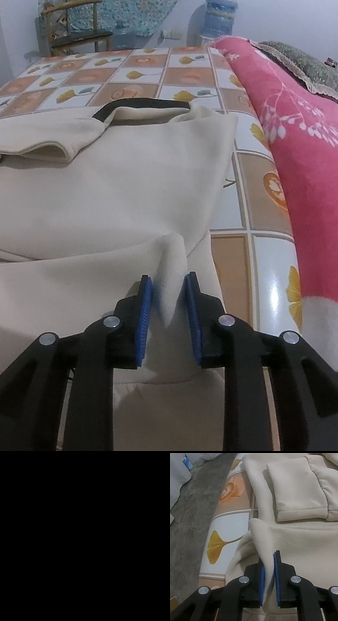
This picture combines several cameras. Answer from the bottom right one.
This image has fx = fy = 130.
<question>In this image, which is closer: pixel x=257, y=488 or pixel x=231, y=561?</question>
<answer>Pixel x=231, y=561 is closer to the camera.</answer>
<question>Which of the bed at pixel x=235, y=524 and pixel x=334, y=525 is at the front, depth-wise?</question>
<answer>Pixel x=334, y=525 is closest.</answer>
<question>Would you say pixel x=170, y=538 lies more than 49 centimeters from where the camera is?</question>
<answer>Yes</answer>
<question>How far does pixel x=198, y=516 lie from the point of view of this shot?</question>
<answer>92.6 centimeters, roughly.</answer>
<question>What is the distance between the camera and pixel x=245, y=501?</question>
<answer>Looks like 19.5 centimeters.</answer>
